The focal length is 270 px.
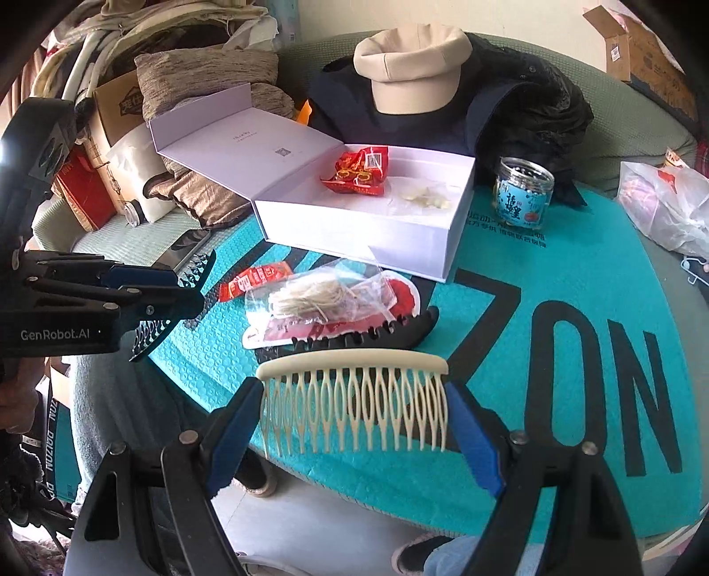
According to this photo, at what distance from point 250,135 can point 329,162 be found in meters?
0.135

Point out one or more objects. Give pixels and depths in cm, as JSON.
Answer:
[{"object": "cream hair comb", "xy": [355, 395], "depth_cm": 10.6}, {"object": "black comb", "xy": [149, 337], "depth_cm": 14.0}]

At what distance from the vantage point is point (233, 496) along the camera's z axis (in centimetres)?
46.5

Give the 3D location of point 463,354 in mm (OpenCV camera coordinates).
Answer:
(83, 36, 190)

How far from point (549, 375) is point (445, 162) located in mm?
313

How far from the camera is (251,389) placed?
0.096m

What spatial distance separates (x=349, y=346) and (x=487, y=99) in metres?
0.379

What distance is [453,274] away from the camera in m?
0.244

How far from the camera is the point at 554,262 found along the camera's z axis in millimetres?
244

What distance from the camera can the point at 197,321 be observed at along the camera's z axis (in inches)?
9.48

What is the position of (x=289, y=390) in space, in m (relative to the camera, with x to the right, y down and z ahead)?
(-0.026, 0.035, 0.106)

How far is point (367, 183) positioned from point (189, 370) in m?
0.308

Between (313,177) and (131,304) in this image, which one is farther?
(313,177)

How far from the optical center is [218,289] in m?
0.266

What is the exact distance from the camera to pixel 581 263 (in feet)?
0.782

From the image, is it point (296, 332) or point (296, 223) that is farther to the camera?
point (296, 223)

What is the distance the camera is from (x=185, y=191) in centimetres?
37.3

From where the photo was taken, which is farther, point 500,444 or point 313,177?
point 313,177
